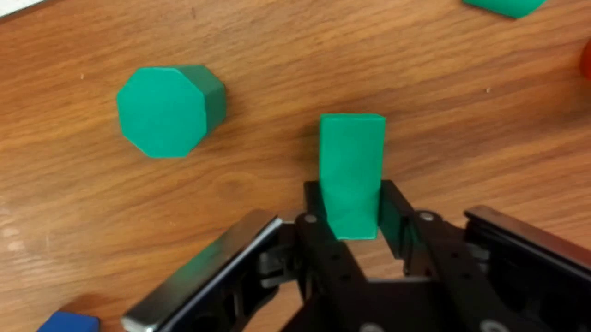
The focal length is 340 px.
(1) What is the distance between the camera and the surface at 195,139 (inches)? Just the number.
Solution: 6.0
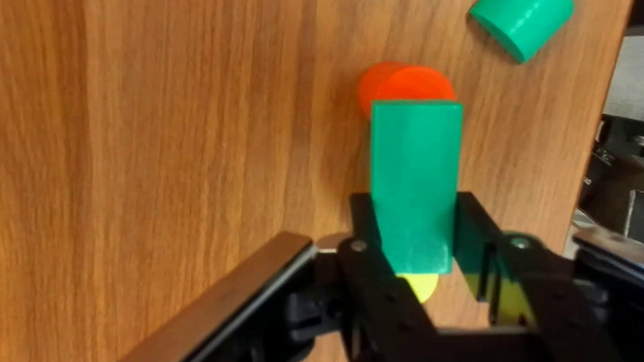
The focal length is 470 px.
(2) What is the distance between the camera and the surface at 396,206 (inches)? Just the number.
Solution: 6.4
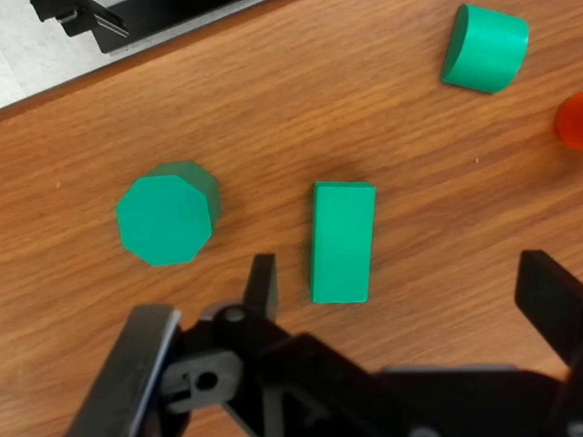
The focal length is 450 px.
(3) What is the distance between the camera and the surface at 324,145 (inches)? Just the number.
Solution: 9.1
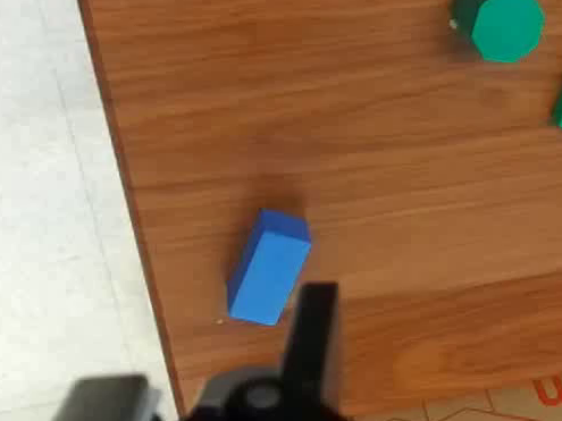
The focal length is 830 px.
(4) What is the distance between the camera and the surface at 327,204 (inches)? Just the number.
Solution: 19.8
